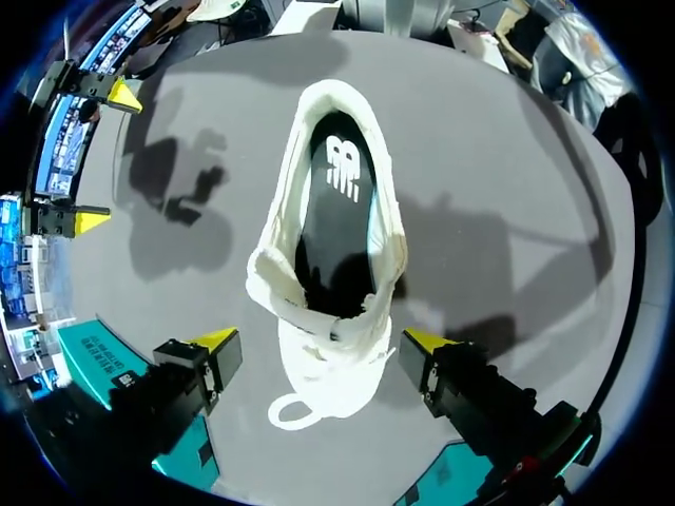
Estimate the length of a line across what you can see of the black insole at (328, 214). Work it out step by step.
Actual size ≈ 5.6 cm
Edge pixels: (306, 214), (369, 215)
Size in pixels = √((369 − 306)² + (215 − 214)²) = 63 px
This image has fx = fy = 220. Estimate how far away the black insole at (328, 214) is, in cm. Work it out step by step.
Depth = focal length × actual size ÷ size in pixels = 220 × 5.6 ÷ 63 = 19.6 cm
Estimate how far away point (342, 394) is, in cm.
16.5
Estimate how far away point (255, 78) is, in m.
0.242
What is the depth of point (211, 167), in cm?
24.9
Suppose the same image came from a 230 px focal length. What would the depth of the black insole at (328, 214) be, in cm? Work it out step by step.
Depth = focal length × actual size ÷ size in pixels = 230 × 5.6 ÷ 63 = 20.4 cm
